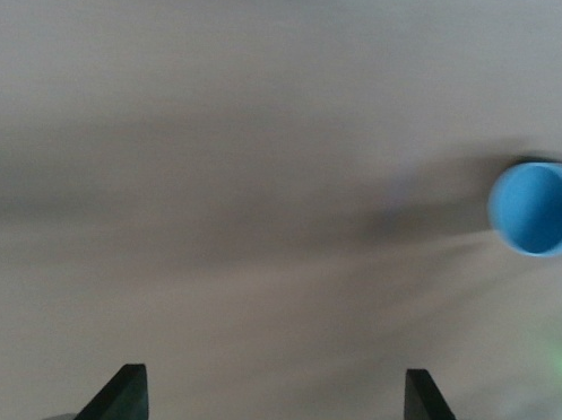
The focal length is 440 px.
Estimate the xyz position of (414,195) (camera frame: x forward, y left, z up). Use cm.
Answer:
(35.1, -10.8, 1.1)

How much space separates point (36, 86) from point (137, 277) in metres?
0.13

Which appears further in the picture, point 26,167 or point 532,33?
point 532,33

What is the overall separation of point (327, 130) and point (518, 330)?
0.41m

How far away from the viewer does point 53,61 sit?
8.81 inches

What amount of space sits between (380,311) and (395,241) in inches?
3.17

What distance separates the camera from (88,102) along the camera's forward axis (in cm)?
23.8

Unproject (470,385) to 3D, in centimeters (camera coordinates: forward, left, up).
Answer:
(55.6, -25.2, -23.3)

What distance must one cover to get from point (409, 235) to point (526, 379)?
41.0cm

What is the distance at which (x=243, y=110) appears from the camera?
26.8 cm

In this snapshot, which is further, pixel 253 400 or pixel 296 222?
pixel 253 400

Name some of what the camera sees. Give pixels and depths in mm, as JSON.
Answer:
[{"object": "cup", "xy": [561, 209], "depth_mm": 373}]

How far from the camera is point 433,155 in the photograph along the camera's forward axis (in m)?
0.34

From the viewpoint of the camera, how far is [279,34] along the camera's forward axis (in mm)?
253

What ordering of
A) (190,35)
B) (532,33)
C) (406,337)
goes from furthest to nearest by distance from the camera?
(406,337) → (532,33) → (190,35)

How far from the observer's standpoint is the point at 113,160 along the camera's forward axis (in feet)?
0.84

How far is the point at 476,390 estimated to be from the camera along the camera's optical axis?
1.859 ft

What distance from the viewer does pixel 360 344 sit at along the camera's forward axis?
0.43 metres
